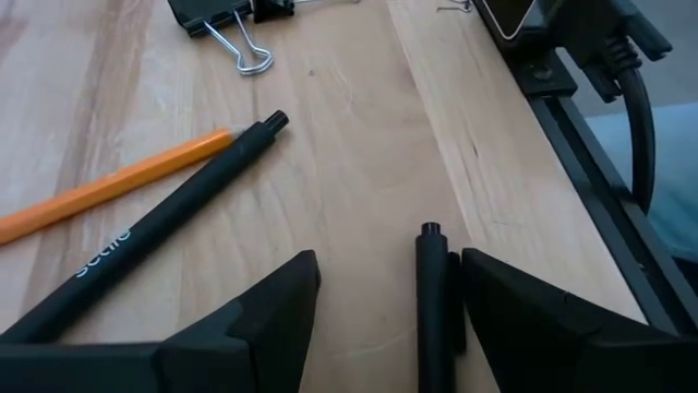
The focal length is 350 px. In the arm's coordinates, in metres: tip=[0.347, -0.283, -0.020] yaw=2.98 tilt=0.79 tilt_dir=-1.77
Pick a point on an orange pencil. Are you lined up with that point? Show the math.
Orange pencil: pixel (110, 194)
Going straight down, the gripper lands at: (384, 261)
Error right in the image: about -0.082 m
Error up in the image: about 0.016 m
Image right, in the arm's axes = (cos(yaw), sin(yaw)) = (cos(2.98), sin(2.98)) = (-0.987, 0.161)
Image up, in the arm's axes = (-sin(yaw), cos(yaw)) = (-0.161, -0.987)
Move = error right * image right + error up * image up = -0.082 * (-0.987, 0.161) + 0.016 * (-0.161, -0.987) = (0.078, -0.029) m
New position = tip + move = (0.347, -0.283) + (0.078, -0.029) = (0.425, -0.312) m
Distance to move = sqrt(0.078^2 + (-0.029)^2) = 0.083 m
Lined up (within 0.02 m)? 0.083 >= 0.02, so no
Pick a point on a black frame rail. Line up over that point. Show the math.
Black frame rail: pixel (589, 143)
Going straight down, the gripper lands at: (384, 261)
Error right in the image: about 0.064 m
Error up in the image: about 0.033 m
Image right, in the arm's axes = (cos(yaw), sin(yaw)) = (cos(2.98), sin(2.98)) = (-0.987, 0.161)
Image up, in the arm's axes = (-sin(yaw), cos(yaw)) = (-0.161, -0.987)
Move = error right * image right + error up * image up = 0.064 * (-0.987, 0.161) + 0.033 * (-0.161, -0.987) = (-0.068, -0.022) m
New position = tip + move = (0.347, -0.283) + (-0.068, -0.022) = (0.279, -0.305) m
Distance to move = sqrt((-0.068)^2 + (-0.022)^2) = 0.071 m
Lined up before moving (within 0.02 m)? 0.071 >= 0.02, so no
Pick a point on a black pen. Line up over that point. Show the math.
Black pen: pixel (434, 317)
Going straight down, the gripper lands at: (384, 261)
Error right in the image: about 0.010 m
Error up in the image: about -0.019 m
Image right, in the arm's axes = (cos(yaw), sin(yaw)) = (cos(2.98), sin(2.98)) = (-0.987, 0.161)
Image up, in the arm's axes = (-sin(yaw), cos(yaw)) = (-0.161, -0.987)
Move = error right * image right + error up * image up = 0.010 * (-0.987, 0.161) + (-0.019) * (-0.161, -0.987) = (-0.007, 0.020) m
New position = tip + move = (0.347, -0.283) + (-0.007, 0.020) = (0.340, -0.263) m
Distance to move = sqrt((-0.007)^2 + 0.020^2) = 0.021 m
Lined up before moving (within 0.02 m)? 0.021 >= 0.02, so no
